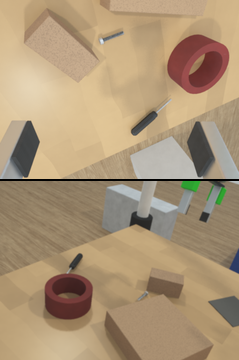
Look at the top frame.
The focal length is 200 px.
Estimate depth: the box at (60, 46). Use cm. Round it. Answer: approx. 25 centimetres
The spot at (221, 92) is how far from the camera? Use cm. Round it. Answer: approx. 51 centimetres
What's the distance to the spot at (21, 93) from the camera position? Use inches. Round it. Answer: approx. 12 inches
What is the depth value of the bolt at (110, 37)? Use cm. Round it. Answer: approx. 31 centimetres
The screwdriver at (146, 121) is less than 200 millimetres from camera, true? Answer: no
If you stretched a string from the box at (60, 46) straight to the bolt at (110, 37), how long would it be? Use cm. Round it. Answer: approx. 9 centimetres
